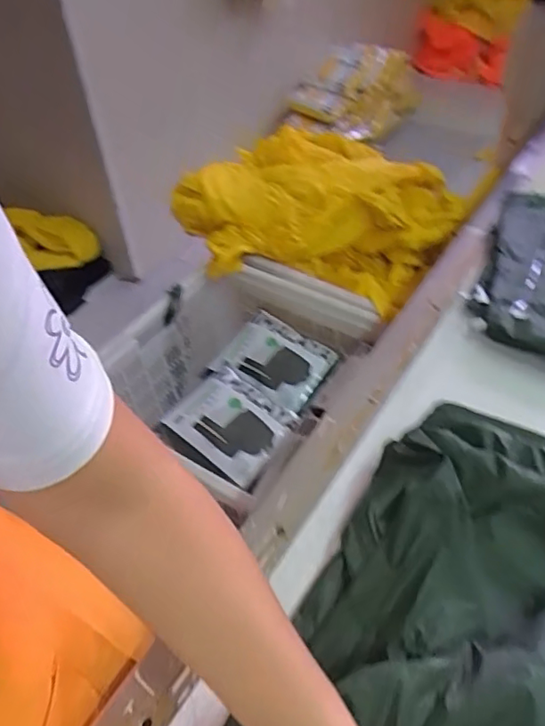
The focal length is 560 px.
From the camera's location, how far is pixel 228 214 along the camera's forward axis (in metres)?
1.431

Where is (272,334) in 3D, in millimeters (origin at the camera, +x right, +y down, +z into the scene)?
(-1, -69, 1395)

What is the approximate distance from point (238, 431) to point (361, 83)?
1699mm

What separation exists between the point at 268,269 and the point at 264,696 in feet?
3.856

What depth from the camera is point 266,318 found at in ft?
4.679

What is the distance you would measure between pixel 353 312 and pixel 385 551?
0.923m

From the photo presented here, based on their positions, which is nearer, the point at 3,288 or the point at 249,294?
the point at 3,288

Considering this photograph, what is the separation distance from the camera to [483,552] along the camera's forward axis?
1.560 feet

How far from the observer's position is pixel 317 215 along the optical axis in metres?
1.457

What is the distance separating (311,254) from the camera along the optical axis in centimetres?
145.8

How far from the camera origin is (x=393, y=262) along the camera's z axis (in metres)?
1.480

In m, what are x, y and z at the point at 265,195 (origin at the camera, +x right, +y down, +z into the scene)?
(-0.017, -0.434, 1.460)

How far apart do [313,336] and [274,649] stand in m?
1.118

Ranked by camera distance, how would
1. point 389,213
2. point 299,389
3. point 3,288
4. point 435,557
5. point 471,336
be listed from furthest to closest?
point 389,213 → point 299,389 → point 471,336 → point 435,557 → point 3,288

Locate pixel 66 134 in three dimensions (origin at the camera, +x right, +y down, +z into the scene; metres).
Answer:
(-0.576, -0.639, 1.578)

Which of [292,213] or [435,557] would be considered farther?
[292,213]

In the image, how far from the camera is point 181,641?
0.337 metres

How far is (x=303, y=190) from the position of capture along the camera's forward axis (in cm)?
144.9

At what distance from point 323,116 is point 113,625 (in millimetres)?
2023

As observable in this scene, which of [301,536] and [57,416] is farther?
[301,536]

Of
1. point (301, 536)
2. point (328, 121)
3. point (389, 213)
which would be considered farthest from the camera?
point (328, 121)

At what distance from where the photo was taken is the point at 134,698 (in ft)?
1.400

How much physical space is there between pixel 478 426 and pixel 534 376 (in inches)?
5.68
